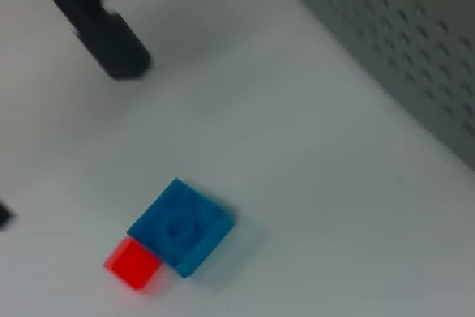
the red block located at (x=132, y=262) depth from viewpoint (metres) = 0.32
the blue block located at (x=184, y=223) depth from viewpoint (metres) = 0.32
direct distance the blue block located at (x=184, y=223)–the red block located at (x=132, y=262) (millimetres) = 27
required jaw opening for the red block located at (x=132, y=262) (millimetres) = 18
